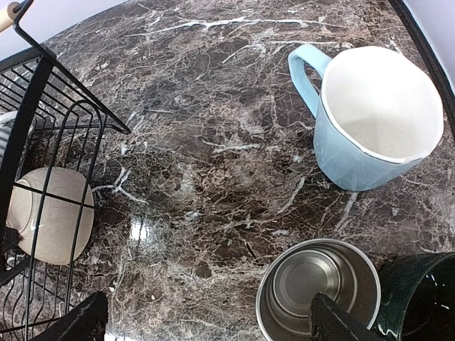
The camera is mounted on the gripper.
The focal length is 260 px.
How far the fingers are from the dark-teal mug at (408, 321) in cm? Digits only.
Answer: 16.2
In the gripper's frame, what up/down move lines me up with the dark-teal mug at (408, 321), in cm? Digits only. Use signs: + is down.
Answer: 6.3
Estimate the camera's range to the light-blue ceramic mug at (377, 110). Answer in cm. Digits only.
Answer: 17.7
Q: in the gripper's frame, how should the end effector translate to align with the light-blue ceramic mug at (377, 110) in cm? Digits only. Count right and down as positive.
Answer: [14.0, -6.3]
